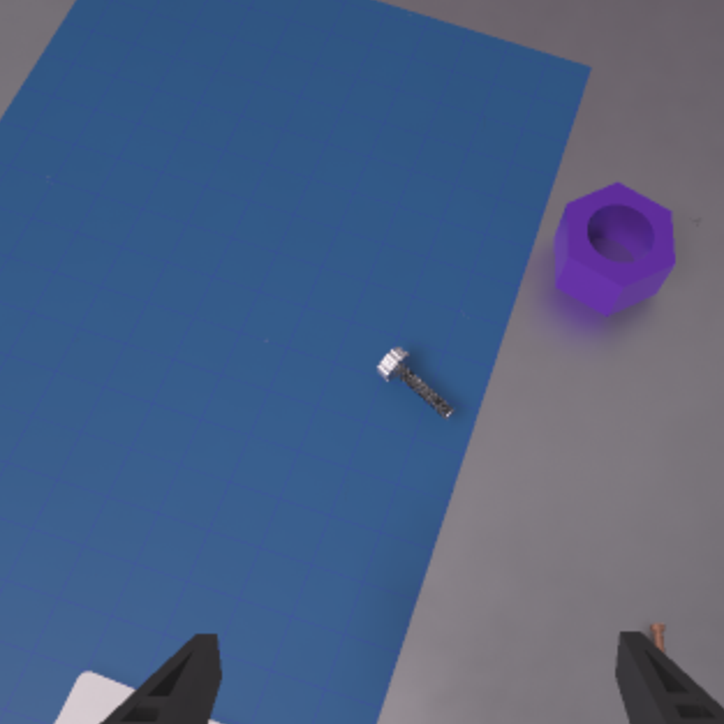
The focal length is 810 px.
which is deeper the point at <274, 26> or the nut near <623, 227>
Use a full sentence.
As for the point at <274, 26> and the nut near <623, 227>, the farther away is the point at <274, 26>.
which is deeper the point at <558, 535> or the point at <271, 107>
Use a full sentence.
As for the point at <558, 535> and the point at <271, 107>, the farther away is the point at <271, 107>.
Looking at this photo, what's the depth of the bolt near <412, 380> in inches? No need to be exact. Use a full sentence.
From the viewpoint of this photo, the bolt near <412, 380> is 11 inches away.
what depth is the point at <621, 197> at
[inches] No need to be exact. Use a full sentence.
The point at <621, 197> lies at roughly 12 inches from the camera.
Please report the distance between the lens and the point at <607, 225>. [inches] No need to be exact. Use a full sentence.
The camera is separated from the point at <607, 225> by 12 inches.
